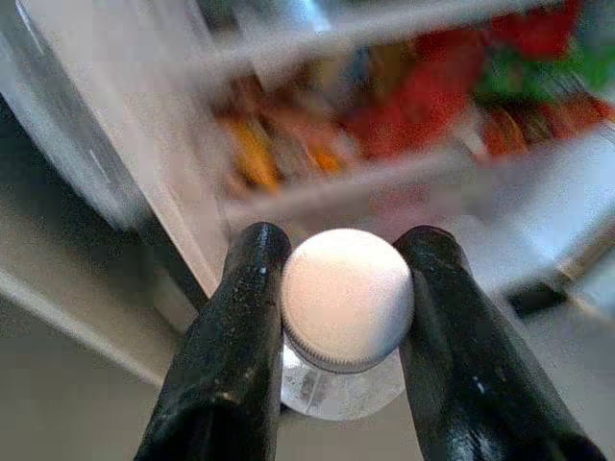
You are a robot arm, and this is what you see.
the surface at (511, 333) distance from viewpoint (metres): 0.064
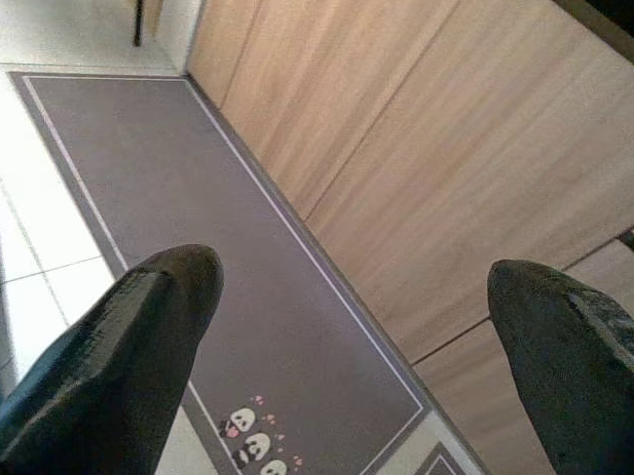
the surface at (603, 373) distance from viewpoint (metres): 0.064
